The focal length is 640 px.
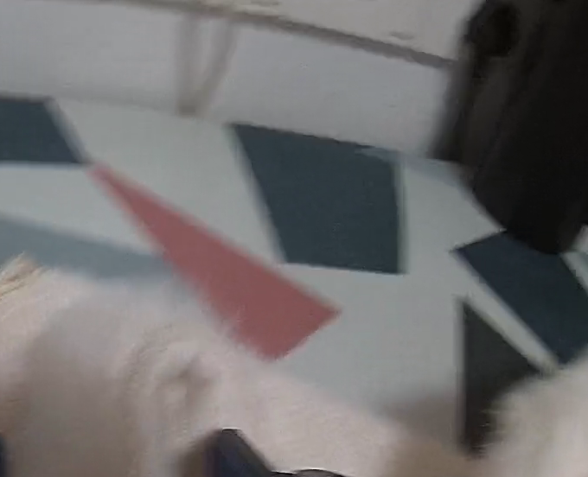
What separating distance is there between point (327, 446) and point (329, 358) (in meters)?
0.062

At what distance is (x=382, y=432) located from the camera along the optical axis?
206 mm

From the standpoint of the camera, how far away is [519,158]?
0.358 metres

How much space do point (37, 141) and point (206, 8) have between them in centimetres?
11.6

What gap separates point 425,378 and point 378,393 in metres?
0.026

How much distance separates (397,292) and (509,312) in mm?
65

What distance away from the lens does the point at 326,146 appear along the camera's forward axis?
14.76 inches

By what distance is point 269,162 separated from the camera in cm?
34.0

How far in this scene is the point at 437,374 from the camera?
0.834 ft

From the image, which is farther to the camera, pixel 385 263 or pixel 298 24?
pixel 298 24

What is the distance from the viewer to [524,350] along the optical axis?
0.288m

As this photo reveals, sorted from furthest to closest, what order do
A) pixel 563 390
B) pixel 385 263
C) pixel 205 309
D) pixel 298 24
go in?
pixel 298 24 > pixel 385 263 > pixel 205 309 > pixel 563 390

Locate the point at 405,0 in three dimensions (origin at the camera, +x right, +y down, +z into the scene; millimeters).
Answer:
(71, -136, 355)

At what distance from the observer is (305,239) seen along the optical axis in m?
0.293

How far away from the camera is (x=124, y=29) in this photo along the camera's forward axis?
1.064 ft

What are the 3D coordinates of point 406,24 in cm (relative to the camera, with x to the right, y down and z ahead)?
(7.1, -12.4, 36.4)

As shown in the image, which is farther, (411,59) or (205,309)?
(411,59)

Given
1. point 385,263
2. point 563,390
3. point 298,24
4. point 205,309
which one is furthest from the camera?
point 298,24

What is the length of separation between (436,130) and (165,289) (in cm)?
24.6

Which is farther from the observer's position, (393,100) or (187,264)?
(393,100)

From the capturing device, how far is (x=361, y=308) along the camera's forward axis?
10.63 inches

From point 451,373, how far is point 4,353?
0.570ft

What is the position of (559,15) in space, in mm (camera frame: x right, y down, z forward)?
(152, -120, 320)
